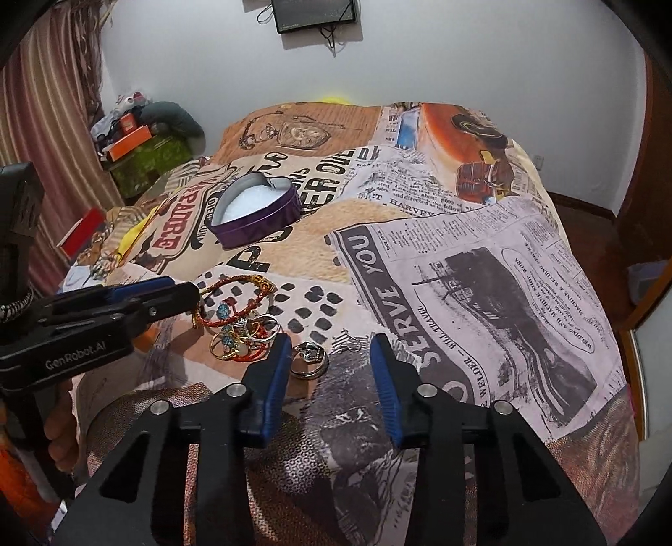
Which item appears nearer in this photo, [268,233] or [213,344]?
[213,344]

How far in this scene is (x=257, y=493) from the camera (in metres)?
0.07

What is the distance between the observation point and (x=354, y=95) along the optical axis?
1.12m

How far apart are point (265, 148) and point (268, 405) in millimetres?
553

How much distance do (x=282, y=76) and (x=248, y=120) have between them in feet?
2.84

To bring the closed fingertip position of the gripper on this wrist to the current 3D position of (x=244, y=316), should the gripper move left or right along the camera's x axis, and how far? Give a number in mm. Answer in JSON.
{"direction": "left", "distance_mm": 57}

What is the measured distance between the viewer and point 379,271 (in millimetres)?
190

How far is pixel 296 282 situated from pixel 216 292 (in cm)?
6.4

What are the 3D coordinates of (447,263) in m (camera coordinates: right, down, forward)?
(0.102, -0.012, 0.205)

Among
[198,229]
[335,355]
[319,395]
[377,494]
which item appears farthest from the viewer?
[198,229]

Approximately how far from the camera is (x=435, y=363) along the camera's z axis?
0.13 meters

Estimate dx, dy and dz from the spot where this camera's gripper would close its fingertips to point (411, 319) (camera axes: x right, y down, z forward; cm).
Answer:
(5.2, -1.0, 2.8)

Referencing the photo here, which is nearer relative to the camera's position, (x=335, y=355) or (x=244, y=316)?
(x=335, y=355)

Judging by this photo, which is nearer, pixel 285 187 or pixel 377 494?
pixel 377 494

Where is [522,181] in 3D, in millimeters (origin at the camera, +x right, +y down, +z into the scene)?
(373, -185, 368)

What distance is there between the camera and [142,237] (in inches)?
13.36

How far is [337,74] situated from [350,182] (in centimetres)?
117.9

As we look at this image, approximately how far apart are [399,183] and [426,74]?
1.18 m

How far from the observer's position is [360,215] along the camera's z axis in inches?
9.10

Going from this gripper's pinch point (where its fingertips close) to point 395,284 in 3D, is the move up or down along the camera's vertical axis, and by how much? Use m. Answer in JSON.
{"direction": "up", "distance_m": 0.032}

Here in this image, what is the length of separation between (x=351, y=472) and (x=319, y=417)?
3.0 cm

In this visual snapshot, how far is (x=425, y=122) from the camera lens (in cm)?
55.0

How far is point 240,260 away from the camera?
0.21 meters

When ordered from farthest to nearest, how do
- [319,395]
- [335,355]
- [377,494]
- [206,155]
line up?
[206,155]
[335,355]
[319,395]
[377,494]

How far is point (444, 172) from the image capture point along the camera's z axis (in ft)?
1.09

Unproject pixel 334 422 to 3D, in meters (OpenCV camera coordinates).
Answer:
(0.003, 0.062, 0.100)

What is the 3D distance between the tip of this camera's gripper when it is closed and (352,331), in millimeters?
24
